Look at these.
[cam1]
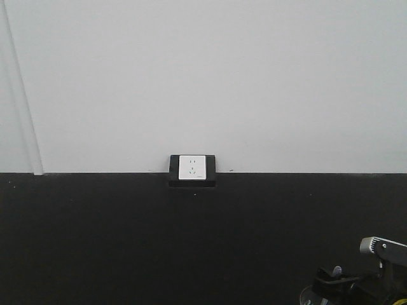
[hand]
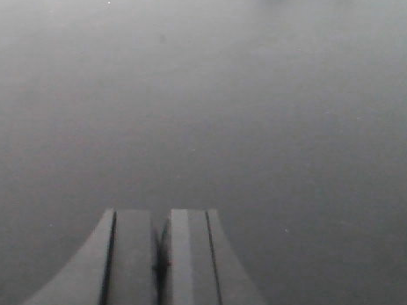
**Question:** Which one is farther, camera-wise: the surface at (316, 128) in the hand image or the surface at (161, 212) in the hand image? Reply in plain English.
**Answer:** I'd go with the surface at (316, 128) in the hand image.

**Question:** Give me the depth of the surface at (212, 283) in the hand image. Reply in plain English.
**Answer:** It's roughly 88 mm from the lens.

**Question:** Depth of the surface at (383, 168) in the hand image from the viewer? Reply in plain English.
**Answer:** Somewhere near 340 mm.

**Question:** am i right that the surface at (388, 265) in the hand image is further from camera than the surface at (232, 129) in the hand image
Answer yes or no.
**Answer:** no

